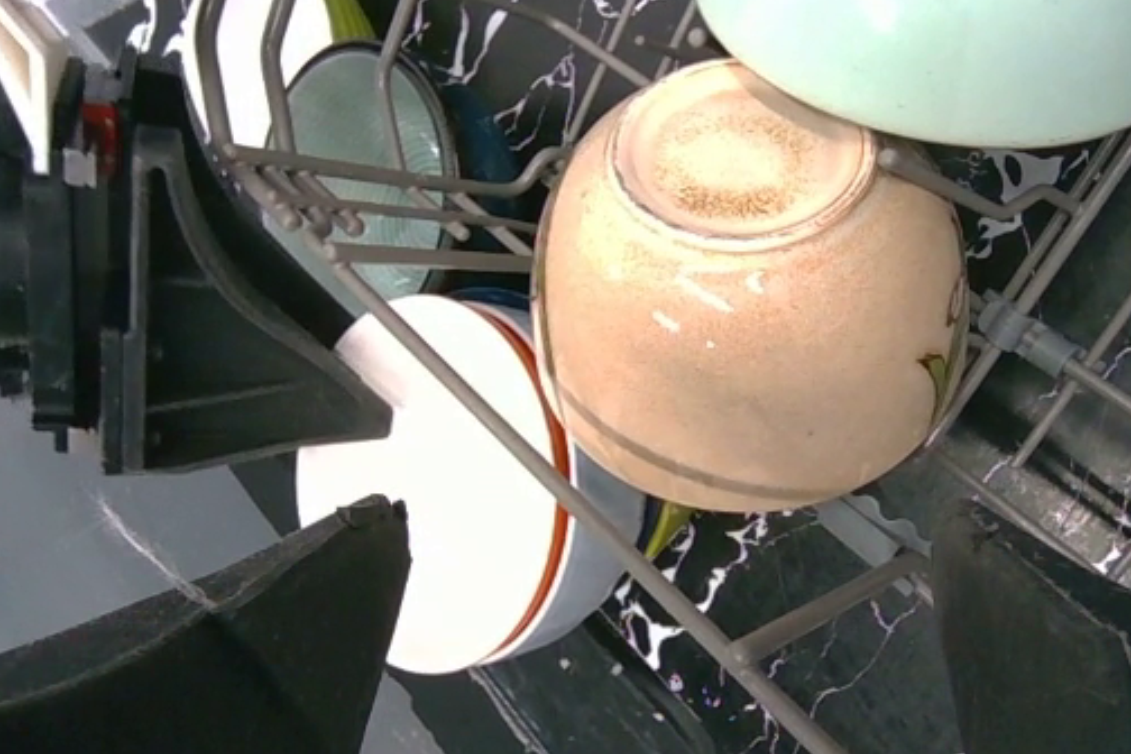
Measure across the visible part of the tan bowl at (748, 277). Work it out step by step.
Physical size ≈ 10.3 cm
Edges: (551, 205), (942, 407)
Size in pixels = √((942 - 551)² + (407 - 205)²) = 440 px
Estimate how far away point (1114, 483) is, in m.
0.299
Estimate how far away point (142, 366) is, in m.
0.266
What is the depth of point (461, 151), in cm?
36.1
